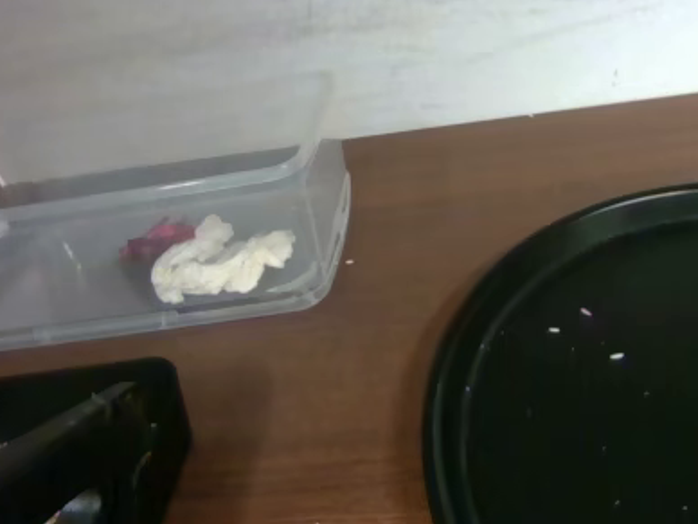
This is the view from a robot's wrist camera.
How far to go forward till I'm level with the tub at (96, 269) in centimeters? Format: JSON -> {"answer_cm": 26.1}
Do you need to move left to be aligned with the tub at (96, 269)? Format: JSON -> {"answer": true}
